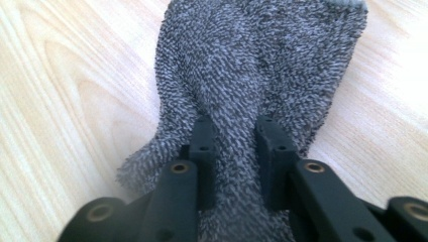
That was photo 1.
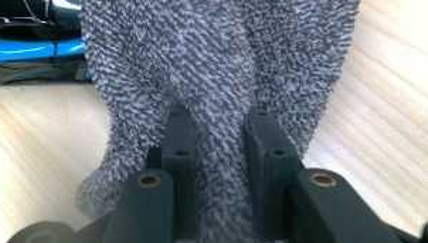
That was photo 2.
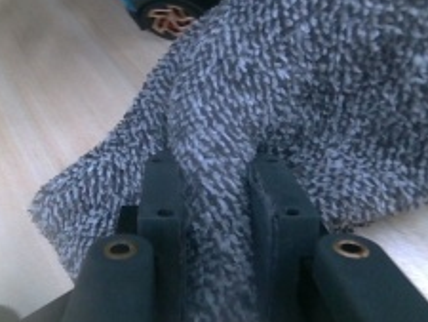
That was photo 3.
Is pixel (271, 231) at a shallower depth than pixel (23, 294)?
Yes.
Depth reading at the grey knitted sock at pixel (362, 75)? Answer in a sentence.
Relative to the camera, the grey knitted sock at pixel (362, 75) sits at a depth of 9 centimetres.
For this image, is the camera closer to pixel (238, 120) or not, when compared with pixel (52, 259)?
Yes.
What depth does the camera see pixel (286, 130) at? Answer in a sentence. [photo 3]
Pixel (286, 130) sits 9 centimetres from the camera.
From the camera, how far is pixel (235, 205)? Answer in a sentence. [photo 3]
The camera is separated from pixel (235, 205) by 9 centimetres.
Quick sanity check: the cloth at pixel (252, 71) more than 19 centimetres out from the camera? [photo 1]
No.
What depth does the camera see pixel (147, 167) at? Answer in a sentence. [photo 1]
Pixel (147, 167) has a depth from the camera of 9 centimetres.
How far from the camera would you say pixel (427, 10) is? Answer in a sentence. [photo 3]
The estimated depth of pixel (427, 10) from the camera is 8 centimetres.
